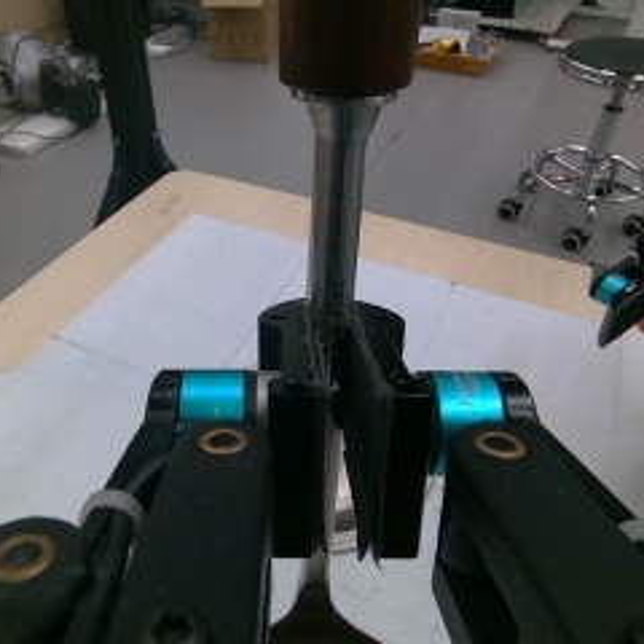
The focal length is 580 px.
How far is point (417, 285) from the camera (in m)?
0.479
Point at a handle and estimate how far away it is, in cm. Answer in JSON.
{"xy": [350, 38], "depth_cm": 7.6}
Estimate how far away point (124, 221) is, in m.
0.591
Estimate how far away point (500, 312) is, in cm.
45.4
